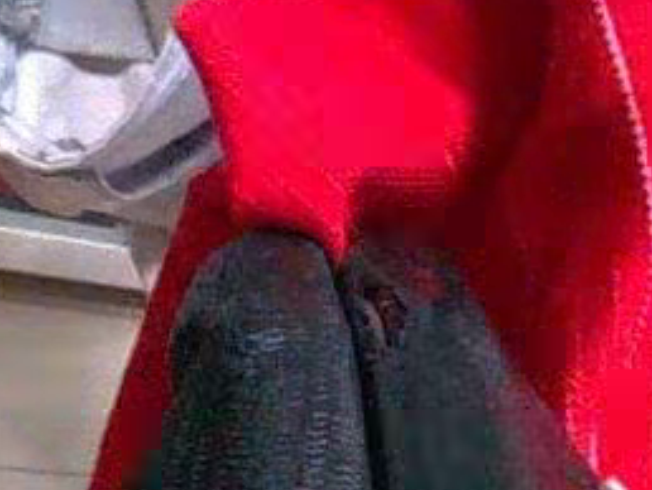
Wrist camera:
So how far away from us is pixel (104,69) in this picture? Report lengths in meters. Depth: 0.681m.
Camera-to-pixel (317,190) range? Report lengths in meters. The depth is 0.087m.
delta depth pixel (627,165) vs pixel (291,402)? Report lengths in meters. Pixel (627,165) is 0.024m farther back.
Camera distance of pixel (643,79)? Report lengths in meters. Depth: 0.089m.
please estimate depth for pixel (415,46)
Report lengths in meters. 0.096m or so.
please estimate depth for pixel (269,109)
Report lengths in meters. Close to 0.089m.
